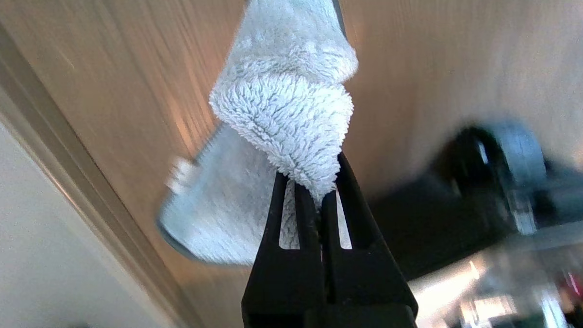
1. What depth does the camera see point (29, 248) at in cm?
34.2 cm
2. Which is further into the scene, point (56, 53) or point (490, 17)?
point (490, 17)
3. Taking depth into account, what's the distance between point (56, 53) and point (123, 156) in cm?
15.6 cm
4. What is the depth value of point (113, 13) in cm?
34.0 cm
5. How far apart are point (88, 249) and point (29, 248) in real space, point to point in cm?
9.8 cm
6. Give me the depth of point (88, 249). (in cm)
43.6 cm
